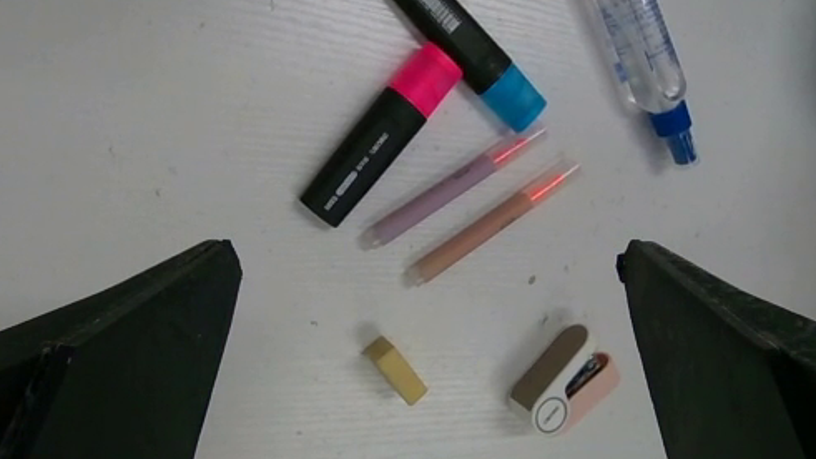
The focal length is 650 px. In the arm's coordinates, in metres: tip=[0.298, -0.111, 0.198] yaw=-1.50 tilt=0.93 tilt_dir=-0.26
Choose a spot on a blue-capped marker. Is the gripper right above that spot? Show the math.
Blue-capped marker: pixel (437, 15)
Where the gripper would land: (289, 206)
Gap right in the image ≈ 0.074 m
Gap up in the image ≈ 0.097 m
Image right, in the arm's axes = (cos(yaw), sin(yaw)) = (cos(-1.50), sin(-1.50)) = (0.071, -0.997)
Image up, in the arm's axes = (-sin(yaw), cos(yaw)) = (0.997, 0.071)
Move = gap right * image right + gap up * image up = 0.074 * (0.071, -0.997) + 0.097 * (0.997, 0.071) = (0.102, -0.067) m
Target = tip + move = (0.298, -0.111) + (0.102, -0.067) = (0.400, -0.178) m
Distance to move = sqrt(0.102^2 + (-0.067)^2) = 0.122 m
Lined up (within 0.02 m)? 0.122 >= 0.02, so no
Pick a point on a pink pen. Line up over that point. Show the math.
Pink pen: pixel (492, 158)
Where the gripper would land: (289, 206)
Gap right in the image ≈ 0.110 m
Gap up in the image ≈ 0.023 m
Image right, in the arm's axes = (cos(yaw), sin(yaw)) = (cos(-1.50), sin(-1.50)) = (0.071, -0.997)
Image up, in the arm's axes = (-sin(yaw), cos(yaw)) = (0.997, 0.071)
Move = gap right * image right + gap up * image up = 0.110 * (0.071, -0.997) + 0.023 * (0.997, 0.071) = (0.031, -0.108) m
Target = tip + move = (0.298, -0.111) + (0.031, -0.108) = (0.329, -0.219) m
Distance to move = sqrt(0.031^2 + (-0.108)^2) = 0.112 m
Already lined up (within 0.02 m)? 0.112 >= 0.02, so no
